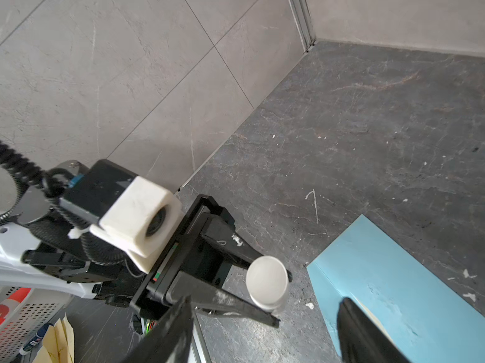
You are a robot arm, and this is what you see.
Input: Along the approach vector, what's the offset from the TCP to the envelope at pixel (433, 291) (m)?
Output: around 0.118 m
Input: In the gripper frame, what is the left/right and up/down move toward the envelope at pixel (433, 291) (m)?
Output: right by 0.217 m, down by 0.144 m
